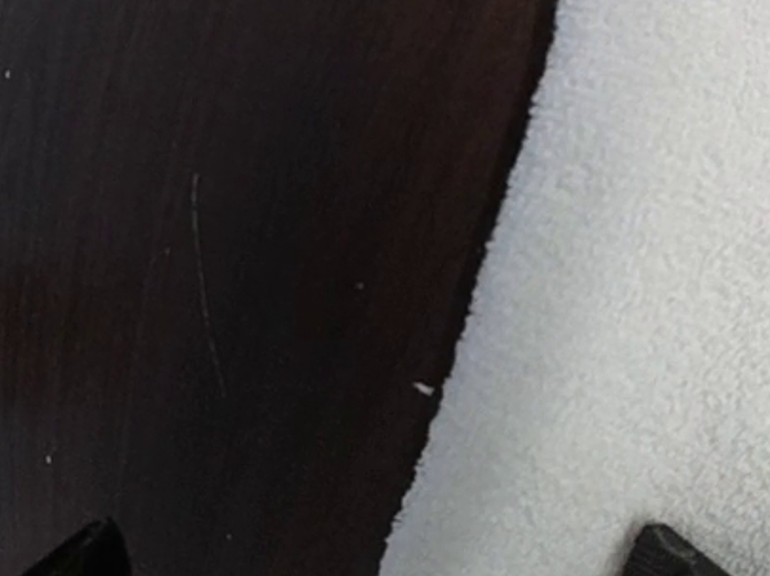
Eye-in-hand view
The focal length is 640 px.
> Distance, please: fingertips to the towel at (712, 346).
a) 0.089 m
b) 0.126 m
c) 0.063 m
c
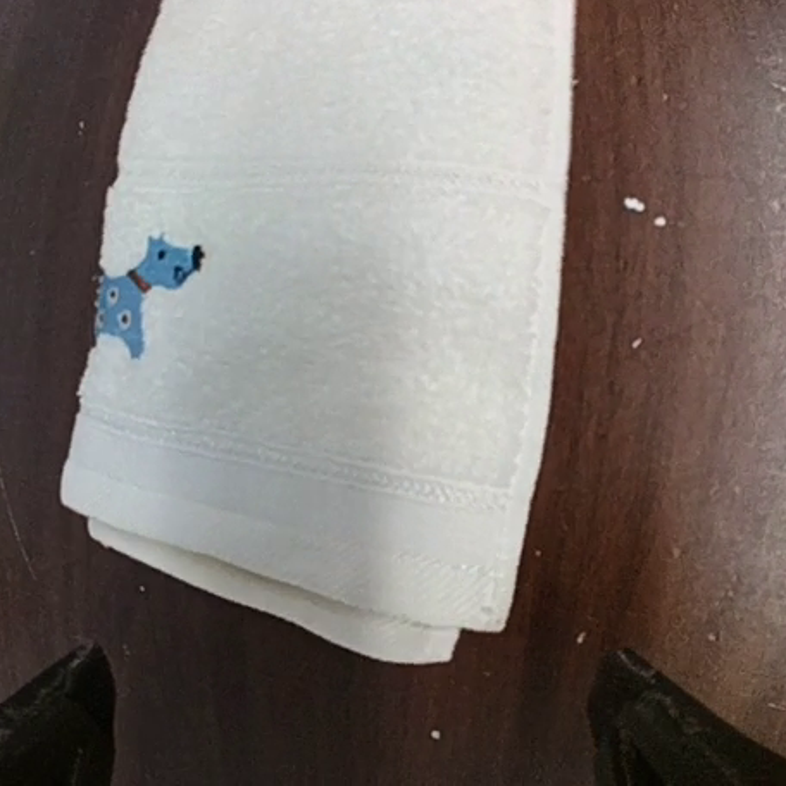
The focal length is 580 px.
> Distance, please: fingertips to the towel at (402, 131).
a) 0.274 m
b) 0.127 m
b
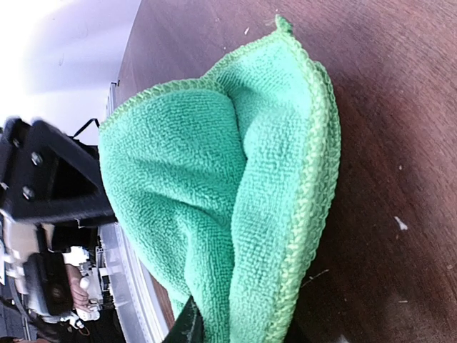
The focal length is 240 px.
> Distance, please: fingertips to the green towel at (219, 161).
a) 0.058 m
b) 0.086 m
a
